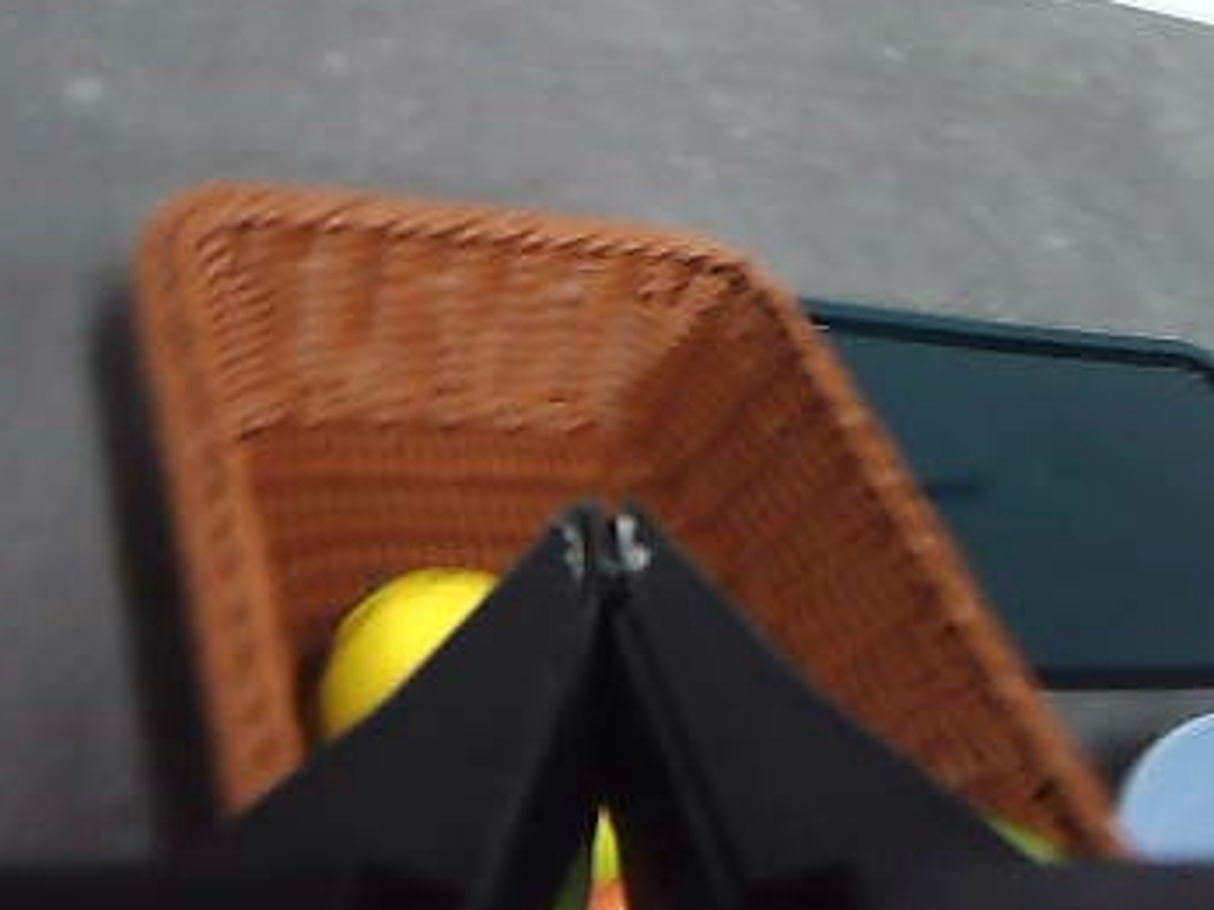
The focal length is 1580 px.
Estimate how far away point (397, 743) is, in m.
0.09
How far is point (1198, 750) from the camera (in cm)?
45.2
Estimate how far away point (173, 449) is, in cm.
33.8
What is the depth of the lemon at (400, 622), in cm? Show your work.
Physical size ≈ 4.1 cm
Edge pixels: (315, 708), (456, 567)
Apparent size = √((456 − 315)² + (708 − 567)²) = 199 px
Depth = focal length × physical size ÷ apparent size = 1580 × 4.1 ÷ 199 = 32.6 cm
